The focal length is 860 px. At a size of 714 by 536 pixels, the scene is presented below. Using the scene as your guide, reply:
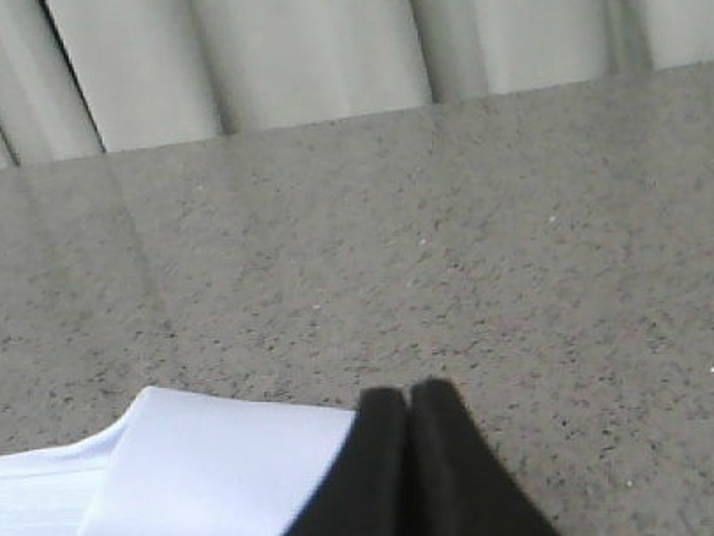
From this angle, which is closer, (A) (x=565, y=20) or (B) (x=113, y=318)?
(B) (x=113, y=318)

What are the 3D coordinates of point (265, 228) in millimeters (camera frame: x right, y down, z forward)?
(-57, -25, 540)

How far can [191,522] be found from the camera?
273mm

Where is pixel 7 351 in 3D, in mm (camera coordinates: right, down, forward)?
(-185, 44, 478)

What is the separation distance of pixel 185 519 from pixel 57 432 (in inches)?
6.33

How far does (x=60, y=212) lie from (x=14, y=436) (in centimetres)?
24.1

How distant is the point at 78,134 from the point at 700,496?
55.2 cm

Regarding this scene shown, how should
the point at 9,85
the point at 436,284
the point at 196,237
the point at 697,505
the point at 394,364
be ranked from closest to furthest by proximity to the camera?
the point at 697,505 < the point at 394,364 < the point at 436,284 < the point at 196,237 < the point at 9,85

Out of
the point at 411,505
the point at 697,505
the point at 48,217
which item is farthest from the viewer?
the point at 48,217

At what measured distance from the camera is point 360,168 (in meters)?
0.58

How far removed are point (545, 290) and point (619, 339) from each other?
5.3cm

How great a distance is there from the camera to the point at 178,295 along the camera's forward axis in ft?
1.61

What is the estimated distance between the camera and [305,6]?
63.5 cm

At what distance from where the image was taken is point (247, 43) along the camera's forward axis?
0.67 m

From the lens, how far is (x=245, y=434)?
305mm

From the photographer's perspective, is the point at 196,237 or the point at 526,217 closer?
the point at 526,217

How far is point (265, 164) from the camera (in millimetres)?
622

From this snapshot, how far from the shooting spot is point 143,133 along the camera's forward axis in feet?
2.26

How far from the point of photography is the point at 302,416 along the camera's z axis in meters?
0.32

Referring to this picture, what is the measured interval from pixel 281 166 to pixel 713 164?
0.29 meters

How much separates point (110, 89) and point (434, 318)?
373 mm

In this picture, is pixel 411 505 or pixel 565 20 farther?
pixel 565 20

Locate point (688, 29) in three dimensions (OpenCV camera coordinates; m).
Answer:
(0.244, -0.176, 0.617)
